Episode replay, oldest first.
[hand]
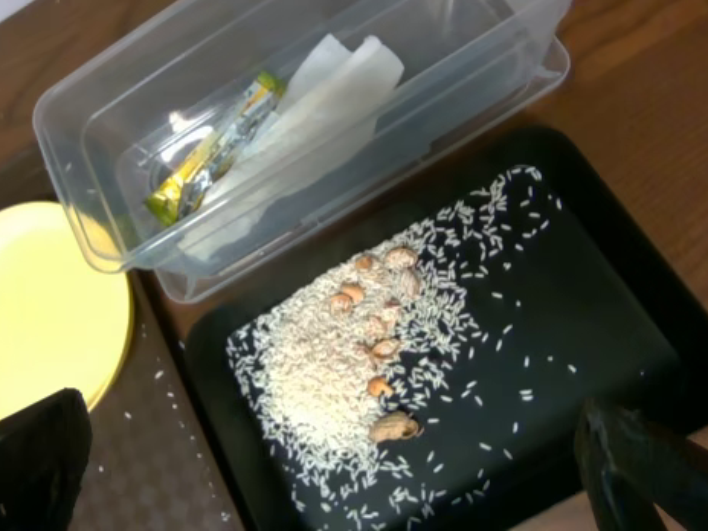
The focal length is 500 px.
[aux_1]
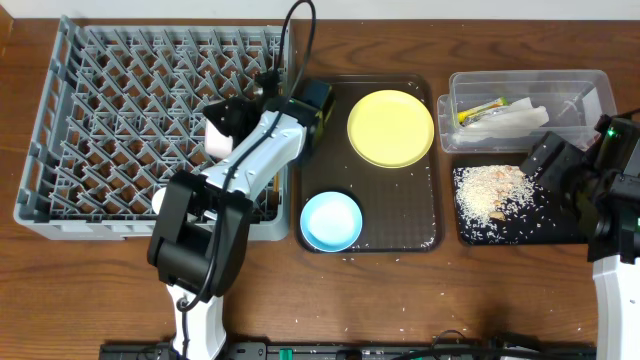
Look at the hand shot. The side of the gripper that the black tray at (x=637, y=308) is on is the right.
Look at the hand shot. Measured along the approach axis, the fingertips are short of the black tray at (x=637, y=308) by 18.5 centimetres.
